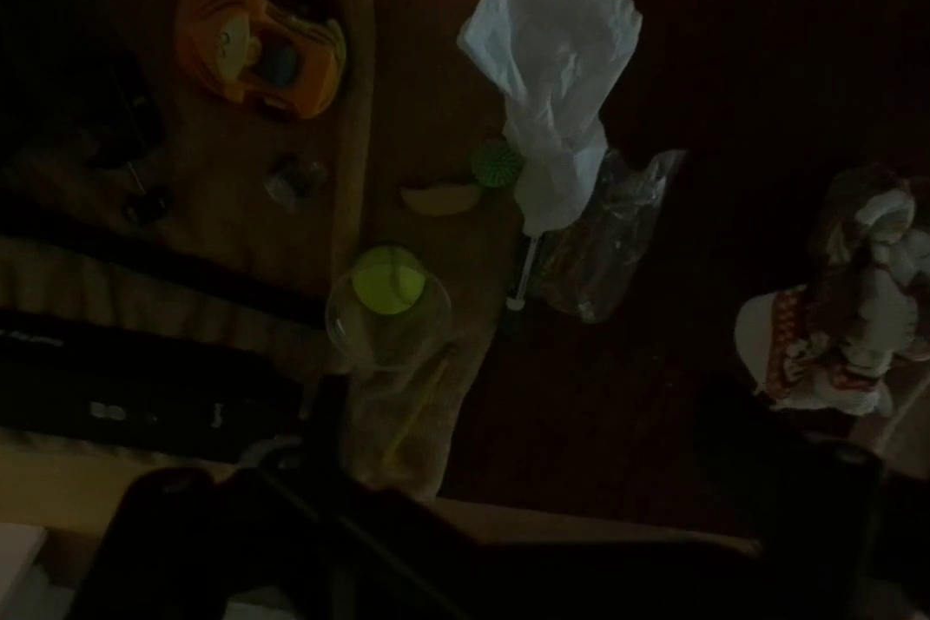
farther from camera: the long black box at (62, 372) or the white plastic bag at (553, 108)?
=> long black box
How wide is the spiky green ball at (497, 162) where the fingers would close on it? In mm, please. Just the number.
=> 38
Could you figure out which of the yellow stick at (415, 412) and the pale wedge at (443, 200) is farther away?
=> yellow stick
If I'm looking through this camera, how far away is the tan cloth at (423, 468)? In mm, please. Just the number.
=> 691
